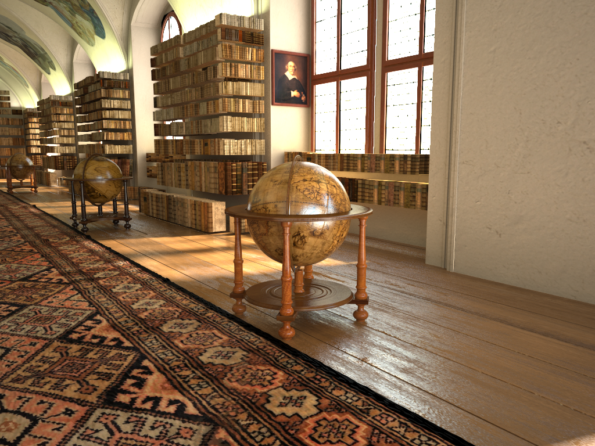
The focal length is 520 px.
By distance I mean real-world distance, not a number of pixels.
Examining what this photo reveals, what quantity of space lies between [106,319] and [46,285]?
1583mm

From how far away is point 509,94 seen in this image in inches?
218

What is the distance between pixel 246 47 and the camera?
9957 mm

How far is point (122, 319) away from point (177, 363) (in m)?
1.18

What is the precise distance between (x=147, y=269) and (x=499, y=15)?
4990 mm

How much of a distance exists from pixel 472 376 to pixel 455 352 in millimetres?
433

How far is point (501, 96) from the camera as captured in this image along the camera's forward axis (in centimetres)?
563

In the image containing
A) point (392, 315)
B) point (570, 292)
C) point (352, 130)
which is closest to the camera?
point (392, 315)

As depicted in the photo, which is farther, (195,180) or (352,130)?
(195,180)

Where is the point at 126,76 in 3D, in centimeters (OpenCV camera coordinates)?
(-517, -476, 1562)

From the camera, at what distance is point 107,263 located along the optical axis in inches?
266

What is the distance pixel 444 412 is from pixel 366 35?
7.15 metres

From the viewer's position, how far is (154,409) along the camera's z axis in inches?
115

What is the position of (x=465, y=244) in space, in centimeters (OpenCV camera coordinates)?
(201, 13, 619)

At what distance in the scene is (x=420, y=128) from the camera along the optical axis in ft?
25.8

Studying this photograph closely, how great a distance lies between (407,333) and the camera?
422cm

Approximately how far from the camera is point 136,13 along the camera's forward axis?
15214 mm

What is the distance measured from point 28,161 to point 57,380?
1771 cm

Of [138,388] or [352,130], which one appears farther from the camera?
[352,130]

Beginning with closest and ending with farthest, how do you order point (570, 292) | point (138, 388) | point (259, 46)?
1. point (138, 388)
2. point (570, 292)
3. point (259, 46)

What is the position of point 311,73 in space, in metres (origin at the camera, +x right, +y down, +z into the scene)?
(0.26, -3.07, 9.91)

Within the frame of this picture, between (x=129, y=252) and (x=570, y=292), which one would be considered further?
(x=129, y=252)

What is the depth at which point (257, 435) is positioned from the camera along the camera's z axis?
265 centimetres
